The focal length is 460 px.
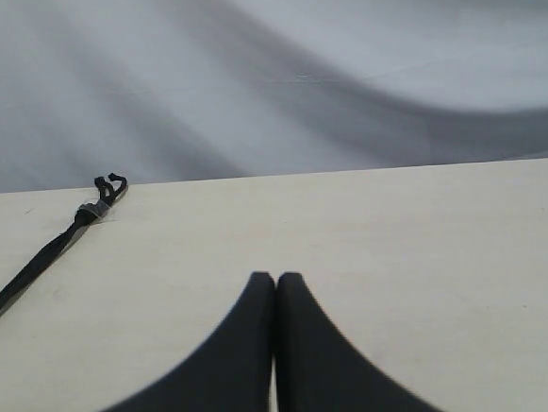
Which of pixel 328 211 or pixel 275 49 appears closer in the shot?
pixel 328 211

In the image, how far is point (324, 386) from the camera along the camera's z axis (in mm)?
68

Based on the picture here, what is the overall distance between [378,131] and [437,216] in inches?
16.84

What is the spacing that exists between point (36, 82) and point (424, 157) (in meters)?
0.84

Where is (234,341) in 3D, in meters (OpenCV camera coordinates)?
(-0.007, 0.024, 0.083)

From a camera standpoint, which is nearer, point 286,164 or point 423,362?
point 423,362

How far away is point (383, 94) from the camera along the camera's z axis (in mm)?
905

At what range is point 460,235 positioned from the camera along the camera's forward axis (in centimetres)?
51.3

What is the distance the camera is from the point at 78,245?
576mm

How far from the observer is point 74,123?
1.03m

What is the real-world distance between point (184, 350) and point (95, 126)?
0.77 meters

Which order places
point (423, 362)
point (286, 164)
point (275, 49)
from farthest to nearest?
point (286, 164)
point (275, 49)
point (423, 362)

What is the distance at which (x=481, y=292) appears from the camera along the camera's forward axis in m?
0.43

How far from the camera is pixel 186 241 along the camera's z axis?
0.56 meters

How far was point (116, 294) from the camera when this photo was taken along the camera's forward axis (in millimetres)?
478

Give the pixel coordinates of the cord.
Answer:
(48, 255)

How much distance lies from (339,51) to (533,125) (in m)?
0.39

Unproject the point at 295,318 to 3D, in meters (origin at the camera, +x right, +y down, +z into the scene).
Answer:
(0.004, 0.022, 0.093)
